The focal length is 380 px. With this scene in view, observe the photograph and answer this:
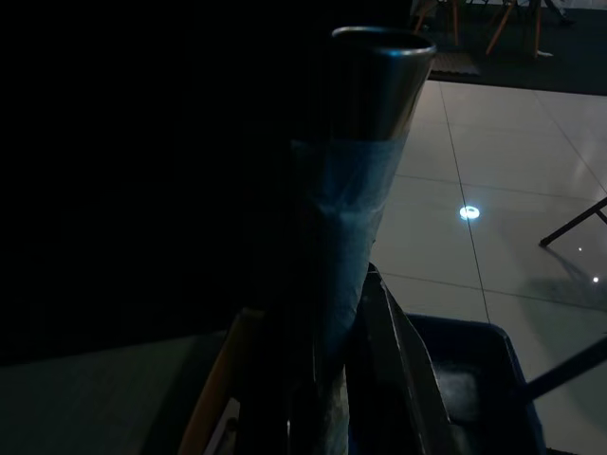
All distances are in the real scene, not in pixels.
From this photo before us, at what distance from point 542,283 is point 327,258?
1.197m

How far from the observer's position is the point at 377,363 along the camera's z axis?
66 millimetres

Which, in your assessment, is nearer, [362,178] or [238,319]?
[362,178]

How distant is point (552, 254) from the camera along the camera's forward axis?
1.149 meters

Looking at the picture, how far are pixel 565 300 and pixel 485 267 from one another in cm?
21.2

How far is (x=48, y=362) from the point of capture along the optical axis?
0.855 metres

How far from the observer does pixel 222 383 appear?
71.2 cm

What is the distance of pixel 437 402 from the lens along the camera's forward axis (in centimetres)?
6.7

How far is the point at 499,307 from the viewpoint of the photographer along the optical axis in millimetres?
993

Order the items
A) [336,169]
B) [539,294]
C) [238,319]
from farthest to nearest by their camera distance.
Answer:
1. [539,294]
2. [238,319]
3. [336,169]

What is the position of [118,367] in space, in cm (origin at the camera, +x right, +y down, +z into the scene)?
(-42.0, 31.0, 85.2)

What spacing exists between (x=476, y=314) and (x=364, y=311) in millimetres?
1016

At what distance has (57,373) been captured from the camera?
33.01 inches

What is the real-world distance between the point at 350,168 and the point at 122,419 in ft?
2.956

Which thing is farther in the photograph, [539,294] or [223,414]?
[539,294]

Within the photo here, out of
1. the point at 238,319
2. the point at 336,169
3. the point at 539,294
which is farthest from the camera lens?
the point at 539,294

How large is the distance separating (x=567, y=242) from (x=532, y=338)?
0.447 metres

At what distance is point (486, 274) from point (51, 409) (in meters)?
1.108

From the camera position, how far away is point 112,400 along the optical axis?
2.625ft

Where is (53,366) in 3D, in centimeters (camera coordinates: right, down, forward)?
(-56.3, 30.7, 84.9)

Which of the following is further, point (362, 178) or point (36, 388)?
point (36, 388)

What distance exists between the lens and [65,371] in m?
0.844

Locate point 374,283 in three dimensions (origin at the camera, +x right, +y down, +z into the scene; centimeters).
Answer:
(1.6, 1.2, 8.7)
